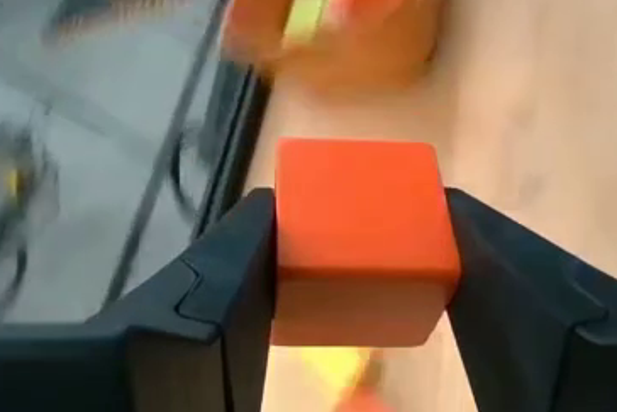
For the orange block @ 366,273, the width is 3.0 cm.
